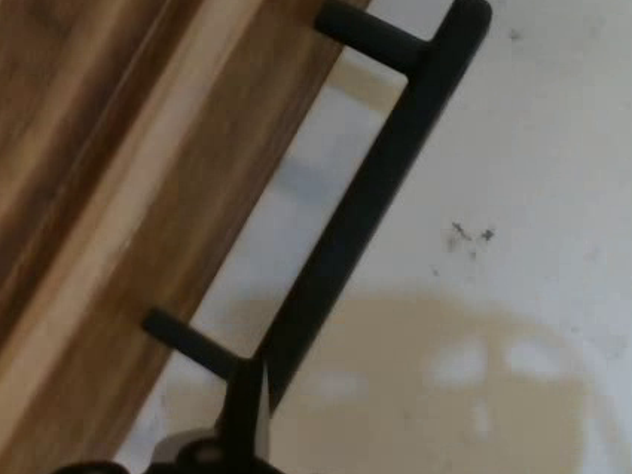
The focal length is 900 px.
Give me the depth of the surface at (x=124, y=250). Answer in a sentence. The depth of the surface at (x=124, y=250) is 10.6 inches.
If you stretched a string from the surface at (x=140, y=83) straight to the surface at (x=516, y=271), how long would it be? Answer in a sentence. The real-world distance between the surface at (x=140, y=83) and the surface at (x=516, y=271) is approximately 7.0 inches.
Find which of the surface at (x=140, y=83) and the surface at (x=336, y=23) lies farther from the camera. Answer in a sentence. When the surface at (x=140, y=83) and the surface at (x=336, y=23) are compared by camera distance, the farther is the surface at (x=336, y=23).
